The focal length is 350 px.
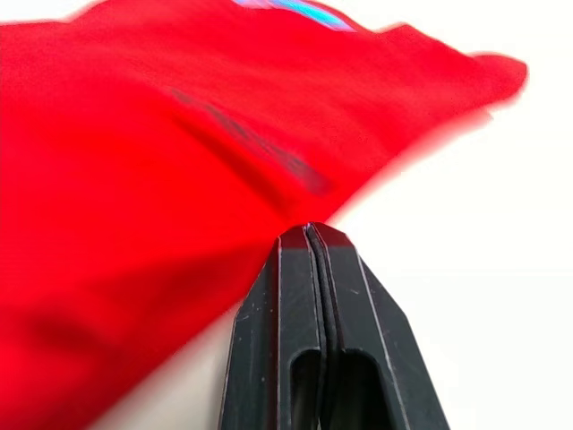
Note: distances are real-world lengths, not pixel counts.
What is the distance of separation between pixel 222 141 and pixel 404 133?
70 millimetres

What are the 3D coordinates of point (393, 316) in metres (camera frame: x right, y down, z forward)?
(0.019, 0.018, 0.061)

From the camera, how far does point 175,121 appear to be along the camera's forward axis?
0.385 ft

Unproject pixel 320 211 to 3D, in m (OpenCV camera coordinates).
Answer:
(0.010, 0.000, 0.104)

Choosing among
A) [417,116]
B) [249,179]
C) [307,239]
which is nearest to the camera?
[307,239]

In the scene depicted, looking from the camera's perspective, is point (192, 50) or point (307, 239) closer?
point (307, 239)

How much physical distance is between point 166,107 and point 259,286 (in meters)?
0.082

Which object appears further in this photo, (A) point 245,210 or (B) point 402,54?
(B) point 402,54

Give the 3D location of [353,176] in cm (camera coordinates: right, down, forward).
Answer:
(2.2, -1.1, 11.3)

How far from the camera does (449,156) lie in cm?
13.0

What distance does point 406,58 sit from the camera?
166 millimetres

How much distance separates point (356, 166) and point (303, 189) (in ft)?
0.073

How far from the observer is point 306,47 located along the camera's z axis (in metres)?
0.171

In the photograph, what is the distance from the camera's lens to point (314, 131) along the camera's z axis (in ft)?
0.400

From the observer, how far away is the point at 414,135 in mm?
135

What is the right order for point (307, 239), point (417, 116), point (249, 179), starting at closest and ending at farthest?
1. point (307, 239)
2. point (249, 179)
3. point (417, 116)

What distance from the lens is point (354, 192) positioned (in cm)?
11.1

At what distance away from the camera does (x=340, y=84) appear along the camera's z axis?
0.493ft

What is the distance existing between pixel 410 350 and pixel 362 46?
15.6 centimetres

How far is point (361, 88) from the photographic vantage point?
5.90 inches

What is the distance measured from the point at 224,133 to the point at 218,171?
0.049 feet

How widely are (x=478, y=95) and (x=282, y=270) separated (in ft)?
0.446

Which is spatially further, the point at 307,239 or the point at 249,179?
the point at 249,179
